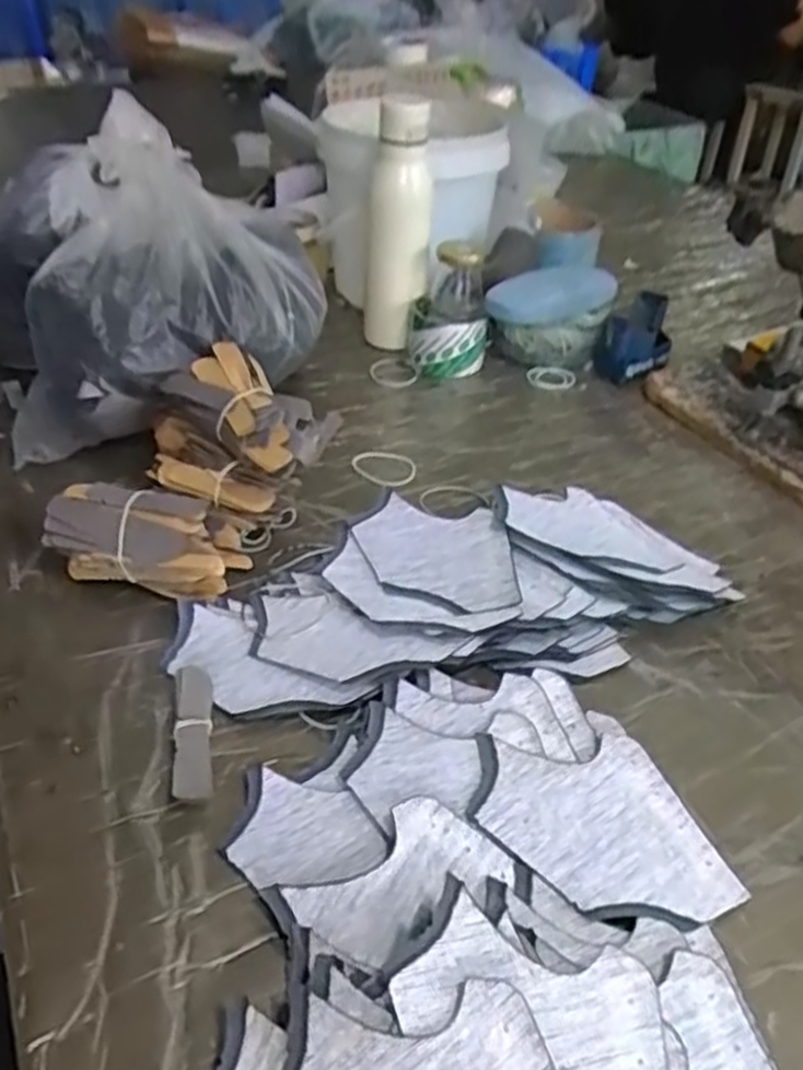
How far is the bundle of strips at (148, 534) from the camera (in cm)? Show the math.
Endpoints: (44, 522), (252, 562)
True size ≈ 14.8 cm
Size in pixels = √((252 − 44)² + (562 − 522)²) = 212 px
Focal length ≈ 790 px
Depth = focal length × true size ÷ size in pixels = 790 × 14.8 ÷ 212 = 55.2 cm
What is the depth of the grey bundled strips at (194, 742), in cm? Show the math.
Endpoints: (192, 666), (192, 802)
True size ≈ 7.7 cm
Size in pixels = 802 − 666 = 136 px
Depth = focal length × true size ÷ size in pixels = 790 × 7.7 ÷ 136 = 44.7 cm
